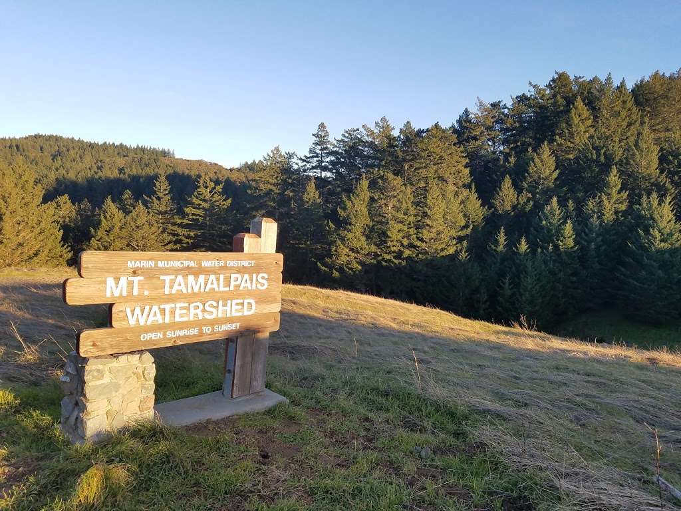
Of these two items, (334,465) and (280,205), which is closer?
(334,465)

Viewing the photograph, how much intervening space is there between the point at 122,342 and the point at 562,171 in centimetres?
4953

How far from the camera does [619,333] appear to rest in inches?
1202

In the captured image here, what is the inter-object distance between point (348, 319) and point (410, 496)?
31.9 ft

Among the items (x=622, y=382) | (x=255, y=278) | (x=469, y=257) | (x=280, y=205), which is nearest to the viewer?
(x=255, y=278)

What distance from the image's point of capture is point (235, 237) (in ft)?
16.9

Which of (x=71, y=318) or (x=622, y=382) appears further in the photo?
(x=71, y=318)

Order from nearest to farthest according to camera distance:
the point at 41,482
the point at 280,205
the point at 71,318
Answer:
1. the point at 41,482
2. the point at 71,318
3. the point at 280,205

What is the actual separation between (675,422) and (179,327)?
19.1 ft

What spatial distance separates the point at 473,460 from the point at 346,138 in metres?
47.9

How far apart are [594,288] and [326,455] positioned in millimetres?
36964

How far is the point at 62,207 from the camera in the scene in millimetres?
49125

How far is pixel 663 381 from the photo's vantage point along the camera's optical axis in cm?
713

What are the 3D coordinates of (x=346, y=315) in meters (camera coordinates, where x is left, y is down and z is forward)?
(-0.18, 1.95, 13.81)

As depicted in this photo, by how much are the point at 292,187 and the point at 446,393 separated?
42664 mm

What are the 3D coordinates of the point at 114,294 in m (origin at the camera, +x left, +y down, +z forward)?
(2.01, 0.35, 3.76)

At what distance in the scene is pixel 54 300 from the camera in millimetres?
9445

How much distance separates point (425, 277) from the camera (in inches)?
1385

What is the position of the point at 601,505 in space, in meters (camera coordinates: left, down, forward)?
(-1.89, 1.80, 3.05)

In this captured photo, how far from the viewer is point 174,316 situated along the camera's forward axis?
419cm

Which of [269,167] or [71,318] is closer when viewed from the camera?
[71,318]

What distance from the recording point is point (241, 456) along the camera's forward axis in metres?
3.67

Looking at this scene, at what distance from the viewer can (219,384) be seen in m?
5.52
